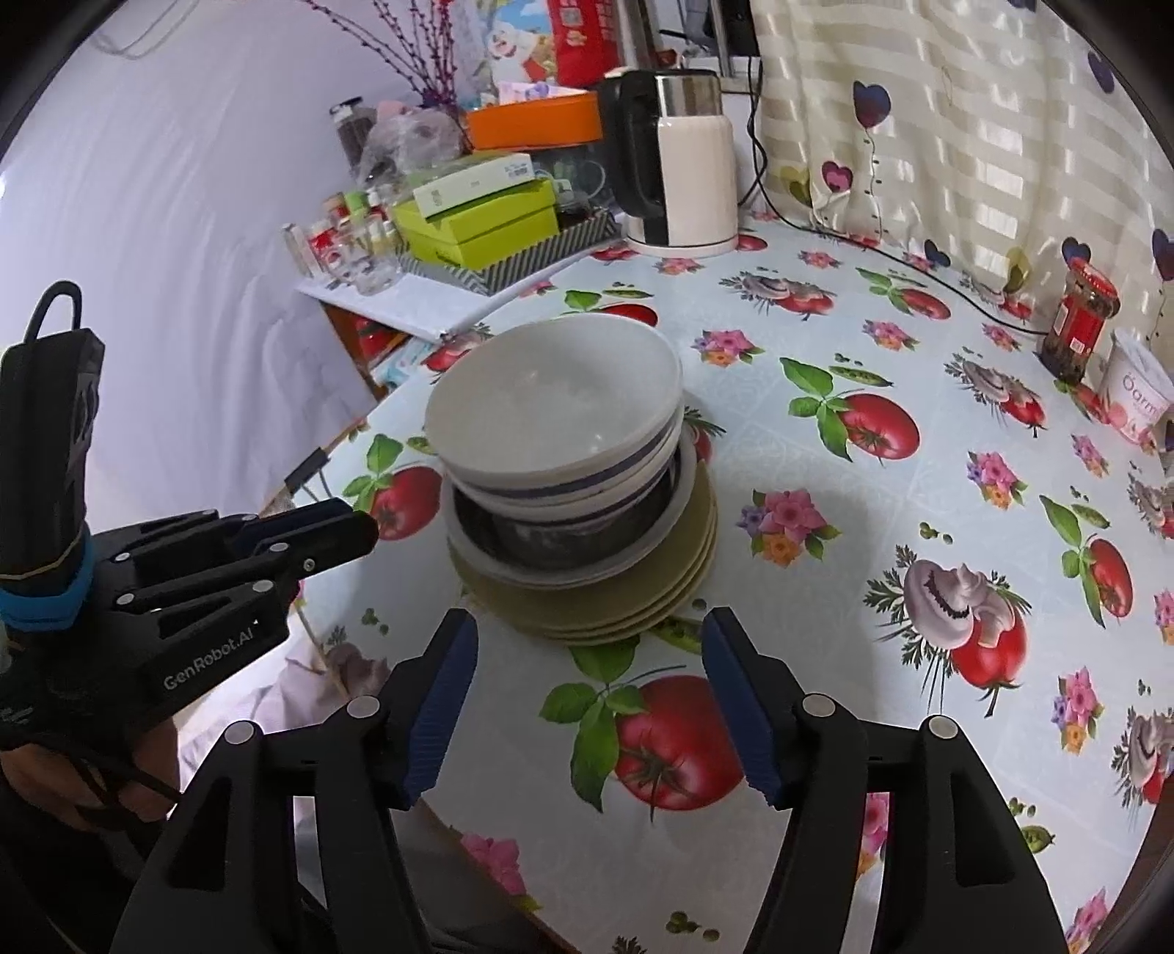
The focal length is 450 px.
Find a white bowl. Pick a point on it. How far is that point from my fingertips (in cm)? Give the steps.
Where the fingertips would meet: at (589, 623), depth ≈ 12.9 cm
White bowl: at (552, 402), depth ≈ 20.3 cm
Forward = object depth − fingertip depth = 20.3 − 12.9 = 7.4 cm
Right of the fingertips ≈ -1.6 cm
Down from the fingertips ≈ -8.1 cm
Straight-line distance = √(forward² + right² + down²) = √(7.4² + (-1.6)² + (-8.1)²) = 11.1 cm
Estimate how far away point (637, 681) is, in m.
0.21
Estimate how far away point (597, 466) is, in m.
0.15
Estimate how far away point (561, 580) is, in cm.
18.4
